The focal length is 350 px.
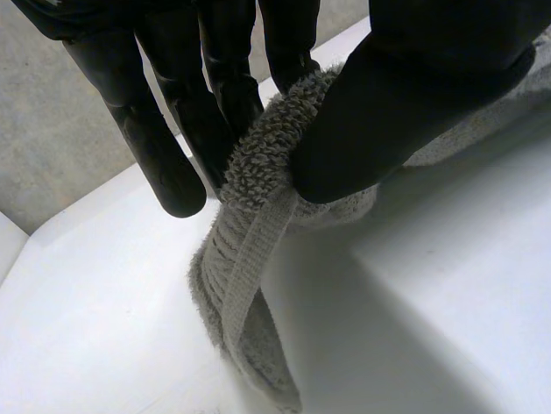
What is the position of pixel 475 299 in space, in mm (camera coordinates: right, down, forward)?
(88, 41, 150)

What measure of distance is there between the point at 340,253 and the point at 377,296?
0.134 feet

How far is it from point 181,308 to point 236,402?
0.295 ft

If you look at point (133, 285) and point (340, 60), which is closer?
point (133, 285)

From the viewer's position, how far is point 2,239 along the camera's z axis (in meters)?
0.55

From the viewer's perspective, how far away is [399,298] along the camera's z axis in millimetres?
166

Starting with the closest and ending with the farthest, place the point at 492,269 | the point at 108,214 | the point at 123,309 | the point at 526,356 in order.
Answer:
the point at 526,356 < the point at 492,269 < the point at 123,309 < the point at 108,214

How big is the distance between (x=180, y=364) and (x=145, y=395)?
0.02 metres

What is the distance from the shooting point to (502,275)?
0.503 ft

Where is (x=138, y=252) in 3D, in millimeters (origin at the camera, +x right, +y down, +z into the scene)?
(-133, 44, 334)

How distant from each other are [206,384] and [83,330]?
0.15 metres

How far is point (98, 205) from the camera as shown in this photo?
1.775 ft

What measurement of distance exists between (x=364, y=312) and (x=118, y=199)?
0.44 m

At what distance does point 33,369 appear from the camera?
0.26 m

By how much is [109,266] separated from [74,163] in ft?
1.21

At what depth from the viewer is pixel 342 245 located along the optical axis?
0.21 meters

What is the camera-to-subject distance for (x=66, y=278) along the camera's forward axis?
14.64 inches

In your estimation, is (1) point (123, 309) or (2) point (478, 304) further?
(1) point (123, 309)

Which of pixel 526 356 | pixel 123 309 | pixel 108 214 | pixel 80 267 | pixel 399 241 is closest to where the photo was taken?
pixel 526 356

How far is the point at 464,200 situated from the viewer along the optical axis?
19.7cm

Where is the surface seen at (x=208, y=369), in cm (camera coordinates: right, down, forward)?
(-3.6, 8.8, 18.5)

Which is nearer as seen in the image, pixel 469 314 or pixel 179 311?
pixel 469 314

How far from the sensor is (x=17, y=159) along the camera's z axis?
587 millimetres
